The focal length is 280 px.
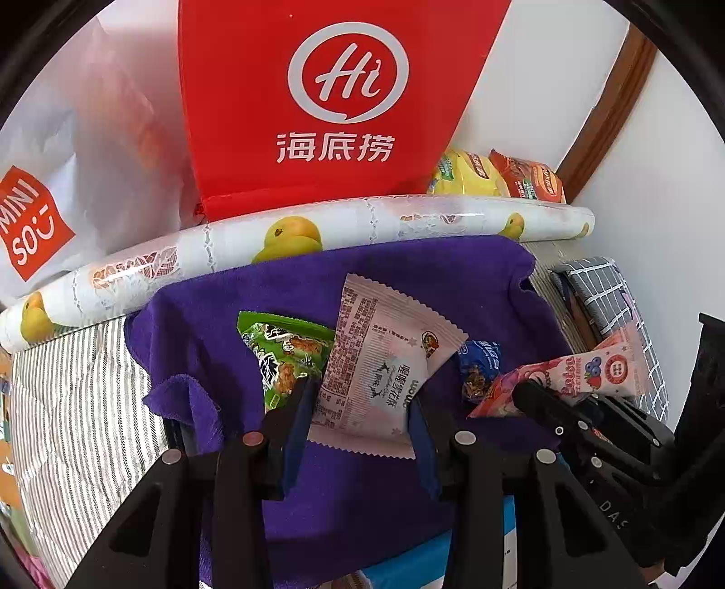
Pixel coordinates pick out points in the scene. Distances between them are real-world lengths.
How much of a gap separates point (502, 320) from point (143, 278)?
1.019ft

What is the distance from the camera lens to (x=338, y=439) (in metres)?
0.114

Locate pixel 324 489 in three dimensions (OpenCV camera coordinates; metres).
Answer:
(-0.022, 0.112, 0.154)

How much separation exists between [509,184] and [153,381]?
19.46 inches

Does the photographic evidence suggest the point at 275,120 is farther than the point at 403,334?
Yes

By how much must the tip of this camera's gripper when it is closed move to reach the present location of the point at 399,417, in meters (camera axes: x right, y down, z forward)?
(0.017, 0.006, -0.025)

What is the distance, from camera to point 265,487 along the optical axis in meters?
0.063

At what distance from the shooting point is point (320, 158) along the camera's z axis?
198 millimetres

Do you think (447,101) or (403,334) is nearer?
(403,334)

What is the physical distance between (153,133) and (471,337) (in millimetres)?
327

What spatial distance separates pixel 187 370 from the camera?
157 mm

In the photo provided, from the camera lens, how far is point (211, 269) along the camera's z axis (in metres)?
0.175

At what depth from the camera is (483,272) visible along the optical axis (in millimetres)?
257

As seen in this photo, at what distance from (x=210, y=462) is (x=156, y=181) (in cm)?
21.4

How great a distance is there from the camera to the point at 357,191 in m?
0.241

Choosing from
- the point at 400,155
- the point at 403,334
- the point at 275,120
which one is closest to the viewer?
the point at 403,334

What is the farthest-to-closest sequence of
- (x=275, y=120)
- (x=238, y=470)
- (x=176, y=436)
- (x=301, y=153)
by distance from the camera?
(x=301, y=153) → (x=275, y=120) → (x=176, y=436) → (x=238, y=470)

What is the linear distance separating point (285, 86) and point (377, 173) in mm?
118

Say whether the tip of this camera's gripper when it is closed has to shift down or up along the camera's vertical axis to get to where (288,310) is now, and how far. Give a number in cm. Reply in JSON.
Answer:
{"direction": "up", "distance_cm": 3.8}

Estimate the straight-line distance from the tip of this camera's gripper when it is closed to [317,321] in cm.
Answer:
9.0

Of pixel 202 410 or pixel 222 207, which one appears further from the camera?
pixel 222 207

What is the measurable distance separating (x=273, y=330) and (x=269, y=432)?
0.090 meters

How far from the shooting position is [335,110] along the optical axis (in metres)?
0.161

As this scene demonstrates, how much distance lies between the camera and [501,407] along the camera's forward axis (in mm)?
153

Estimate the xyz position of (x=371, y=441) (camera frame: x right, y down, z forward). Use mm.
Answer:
(6, 55, 112)

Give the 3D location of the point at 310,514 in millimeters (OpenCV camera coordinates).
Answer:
(-30, 127, 144)

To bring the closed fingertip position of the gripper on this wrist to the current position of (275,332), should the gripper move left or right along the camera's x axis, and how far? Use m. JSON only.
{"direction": "left", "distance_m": 0.049}
